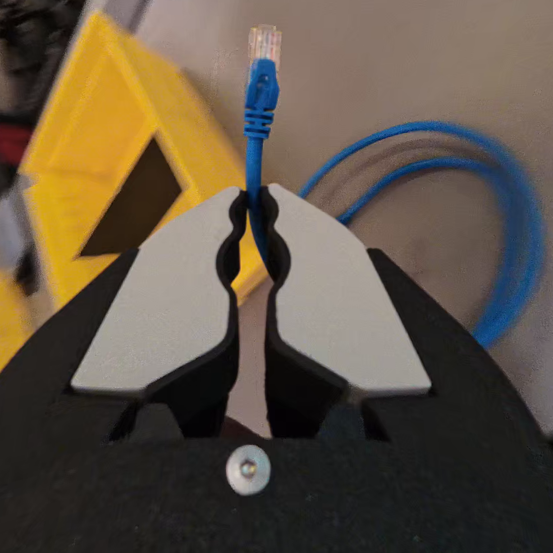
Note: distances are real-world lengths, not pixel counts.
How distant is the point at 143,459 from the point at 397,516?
0.033m

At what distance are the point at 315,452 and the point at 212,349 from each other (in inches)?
1.02

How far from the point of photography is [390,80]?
24.7 cm

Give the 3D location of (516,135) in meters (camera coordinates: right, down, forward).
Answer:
(0.139, -0.085, 0.210)

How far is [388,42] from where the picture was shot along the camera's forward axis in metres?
0.245

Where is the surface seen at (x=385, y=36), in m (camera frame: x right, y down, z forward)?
(0.079, -0.178, 0.246)

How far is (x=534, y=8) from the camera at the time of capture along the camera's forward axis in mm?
196

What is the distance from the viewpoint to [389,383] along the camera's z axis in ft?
0.227

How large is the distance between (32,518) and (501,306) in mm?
239

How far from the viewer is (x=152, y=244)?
94mm

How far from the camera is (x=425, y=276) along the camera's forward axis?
0.249 m

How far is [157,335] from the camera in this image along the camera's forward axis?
0.074 m

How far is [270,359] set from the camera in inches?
3.04

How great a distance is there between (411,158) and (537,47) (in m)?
0.089

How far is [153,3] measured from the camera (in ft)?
1.339

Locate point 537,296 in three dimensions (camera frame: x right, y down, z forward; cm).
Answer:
(14.2, 0.7, 21.6)
